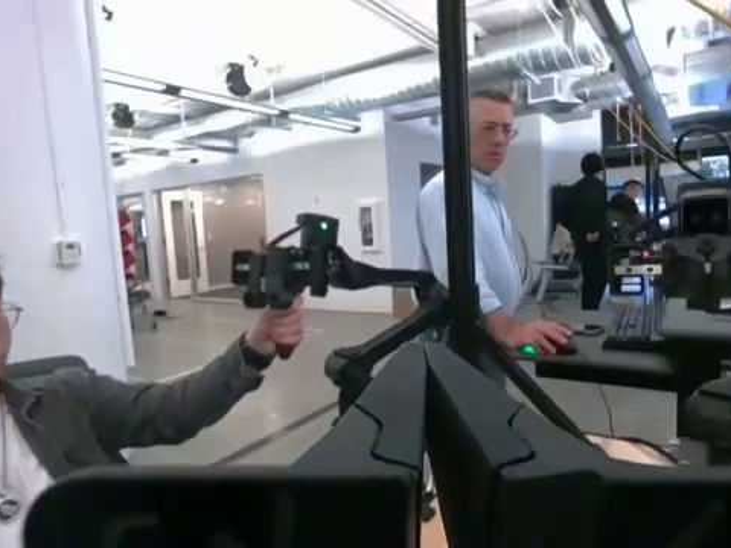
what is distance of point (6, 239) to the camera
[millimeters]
Maybe 2083 mm.
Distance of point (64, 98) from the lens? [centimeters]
Around 216.6 cm.
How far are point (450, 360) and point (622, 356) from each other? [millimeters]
Approximately 1143 mm.
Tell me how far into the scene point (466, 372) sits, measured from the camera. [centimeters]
8.9 cm.
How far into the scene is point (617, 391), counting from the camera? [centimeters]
105.9 cm.
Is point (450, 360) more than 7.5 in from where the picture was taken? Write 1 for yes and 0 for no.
0
